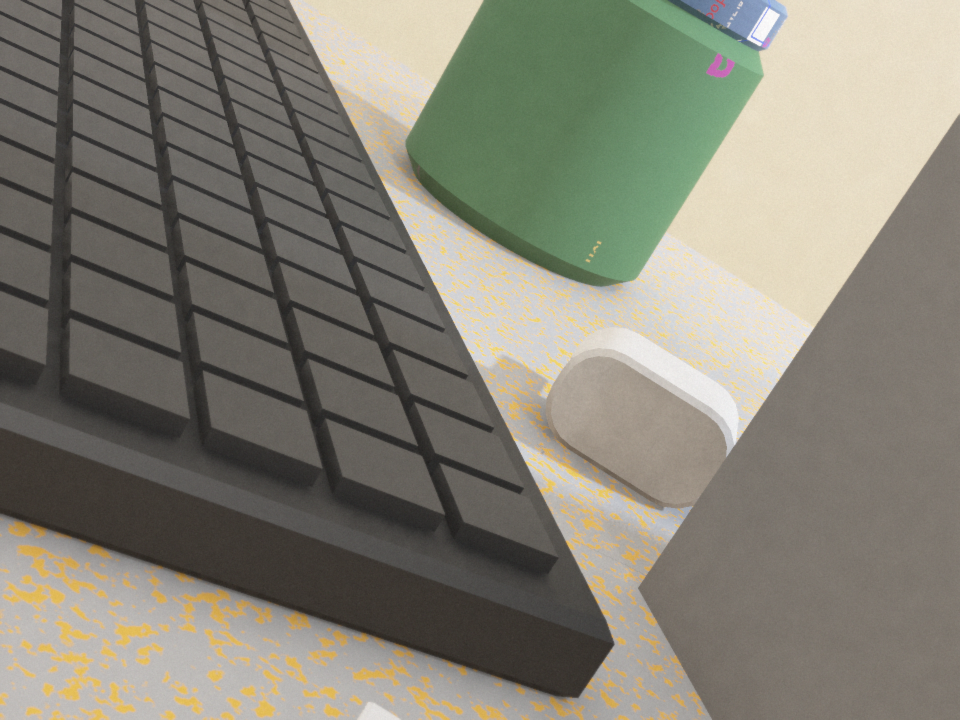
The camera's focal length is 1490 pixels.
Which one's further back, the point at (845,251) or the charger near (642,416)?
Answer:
point at (845,251)
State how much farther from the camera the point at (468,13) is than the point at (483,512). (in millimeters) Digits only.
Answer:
3564
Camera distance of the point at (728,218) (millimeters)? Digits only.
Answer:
3529
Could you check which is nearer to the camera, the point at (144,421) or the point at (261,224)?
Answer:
point at (144,421)
